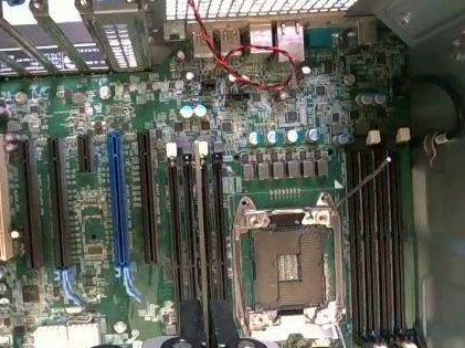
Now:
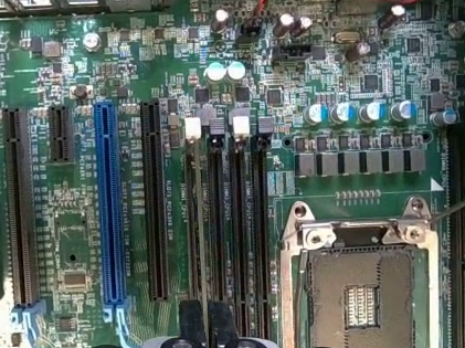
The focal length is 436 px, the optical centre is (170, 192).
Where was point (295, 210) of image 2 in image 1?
[242, 203]
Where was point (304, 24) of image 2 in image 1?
[245, 79]
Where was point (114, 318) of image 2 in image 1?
[122, 274]
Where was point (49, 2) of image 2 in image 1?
[75, 67]
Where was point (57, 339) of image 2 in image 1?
[84, 292]
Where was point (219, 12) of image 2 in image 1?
[188, 74]
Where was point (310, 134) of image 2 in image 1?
[252, 151]
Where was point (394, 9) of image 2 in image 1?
[303, 69]
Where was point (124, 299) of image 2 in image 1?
[128, 263]
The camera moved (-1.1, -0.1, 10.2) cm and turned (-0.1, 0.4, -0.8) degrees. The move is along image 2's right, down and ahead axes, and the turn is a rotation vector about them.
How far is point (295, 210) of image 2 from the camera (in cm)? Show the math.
Same point in image 1: (242, 203)
Lens distortion: small
With the camera's turn undone = (242, 203) rotated by (0.1, -0.4, 0.8) degrees = (239, 203)
Shift in x = 239 - 295 = -56 px
Pixels from centre = 239 - 170 = 69 px
Depth = (focal length * move right - pixels from centre * move ahead) / shift = (436 * (-1.1) - 69 * 10.2) / (-56) = (-479.6 - 703.8) / (-56) = -1183.4 / (-56) = 21.1 cm
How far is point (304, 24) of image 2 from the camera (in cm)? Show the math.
Same point in image 1: (245, 79)
Lens distortion: small
With the camera's turn undone = (245, 79) rotated by (0.1, -0.4, 0.8) degrees = (243, 79)
Shift in x = 243 - 304 = -61 px
Pixels from centre = 243 - 170 = 73 px
Depth = (focal length * move right - pixels from centre * move ahead) / shift = (436 * (-1.1) - 73 * 10.2) / (-61) = (-479.6 - 744.6) / (-61) = -1224.2 / (-61) = 20.1 cm
